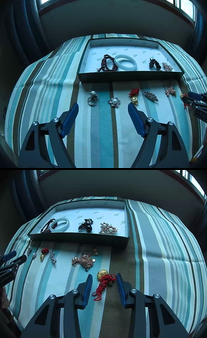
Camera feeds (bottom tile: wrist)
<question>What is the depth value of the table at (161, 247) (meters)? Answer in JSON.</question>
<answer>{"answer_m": 0.168}</answer>
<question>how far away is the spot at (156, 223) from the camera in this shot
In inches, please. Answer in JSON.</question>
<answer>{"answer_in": 8.9}</answer>
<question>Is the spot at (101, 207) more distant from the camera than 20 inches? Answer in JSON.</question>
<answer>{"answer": false}</answer>
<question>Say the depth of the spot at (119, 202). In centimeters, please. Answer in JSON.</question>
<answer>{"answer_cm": 25.1}</answer>
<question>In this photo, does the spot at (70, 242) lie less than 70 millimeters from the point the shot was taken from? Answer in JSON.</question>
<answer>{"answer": false}</answer>
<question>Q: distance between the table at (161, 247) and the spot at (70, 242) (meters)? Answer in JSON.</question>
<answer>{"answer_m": 0.235}</answer>
